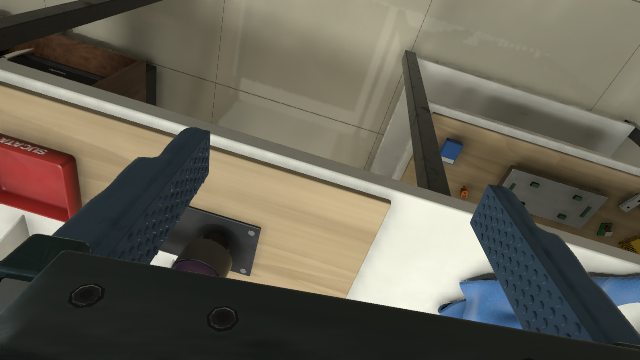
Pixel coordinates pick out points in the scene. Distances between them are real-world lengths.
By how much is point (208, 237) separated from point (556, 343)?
516mm

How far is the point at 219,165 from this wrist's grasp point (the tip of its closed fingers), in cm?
37.6

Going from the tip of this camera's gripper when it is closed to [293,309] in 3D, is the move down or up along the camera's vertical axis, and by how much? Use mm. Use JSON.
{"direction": "down", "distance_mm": 22}

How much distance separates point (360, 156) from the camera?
54.68 inches

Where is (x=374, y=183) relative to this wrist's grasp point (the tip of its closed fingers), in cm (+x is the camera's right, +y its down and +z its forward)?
(6.2, 0.5, 34.4)

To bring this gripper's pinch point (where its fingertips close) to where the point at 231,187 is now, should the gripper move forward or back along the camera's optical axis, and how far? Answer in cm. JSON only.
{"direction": "forward", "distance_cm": 36.4}

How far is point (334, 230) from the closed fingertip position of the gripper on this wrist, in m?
0.387

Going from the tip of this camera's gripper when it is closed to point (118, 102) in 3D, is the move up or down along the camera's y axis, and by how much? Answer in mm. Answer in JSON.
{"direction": "up", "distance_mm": 101}

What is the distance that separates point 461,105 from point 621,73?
46.2 cm

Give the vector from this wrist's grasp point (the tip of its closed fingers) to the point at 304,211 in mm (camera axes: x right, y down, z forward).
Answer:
(-32, 44, 369)

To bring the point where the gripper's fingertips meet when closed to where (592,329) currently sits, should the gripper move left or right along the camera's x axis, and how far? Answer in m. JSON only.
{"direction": "right", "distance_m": 0.054}

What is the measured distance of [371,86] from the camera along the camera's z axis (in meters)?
1.238

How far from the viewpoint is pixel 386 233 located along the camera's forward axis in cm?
53.7

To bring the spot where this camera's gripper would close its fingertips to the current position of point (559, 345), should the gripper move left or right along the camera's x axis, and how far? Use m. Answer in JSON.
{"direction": "right", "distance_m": 0.031}

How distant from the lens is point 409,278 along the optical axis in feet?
1.904

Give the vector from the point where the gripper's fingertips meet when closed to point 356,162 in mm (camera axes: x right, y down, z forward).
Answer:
(126, -65, 1253)

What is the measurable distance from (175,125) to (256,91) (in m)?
0.852

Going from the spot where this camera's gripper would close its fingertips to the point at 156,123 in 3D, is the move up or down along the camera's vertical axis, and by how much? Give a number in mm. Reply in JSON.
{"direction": "up", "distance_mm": 74}

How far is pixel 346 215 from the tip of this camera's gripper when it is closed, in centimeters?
36.6

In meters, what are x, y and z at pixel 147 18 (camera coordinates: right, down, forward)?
(-0.563, -0.527, 1.221)
